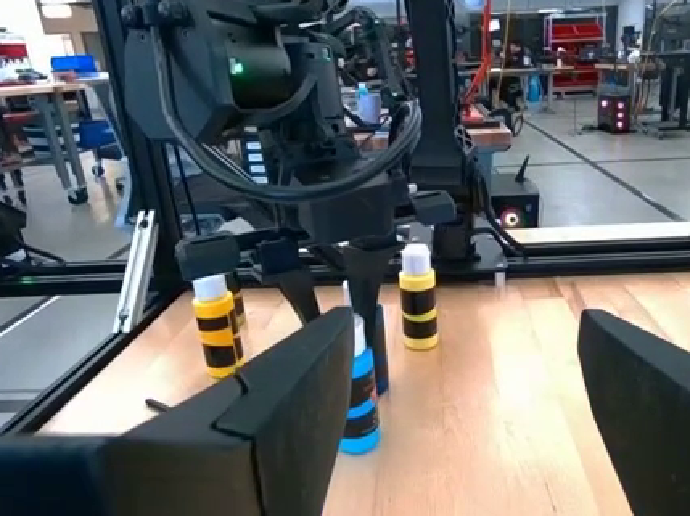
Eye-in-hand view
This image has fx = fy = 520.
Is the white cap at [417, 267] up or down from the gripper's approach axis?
Go down.

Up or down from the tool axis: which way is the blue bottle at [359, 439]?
Move the gripper down.

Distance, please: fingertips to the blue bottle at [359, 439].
Estimated at 11.7 inches.

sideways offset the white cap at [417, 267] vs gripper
Best guess: 0.7 inches left.

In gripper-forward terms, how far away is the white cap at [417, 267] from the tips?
13.6 inches in the pointing direction.

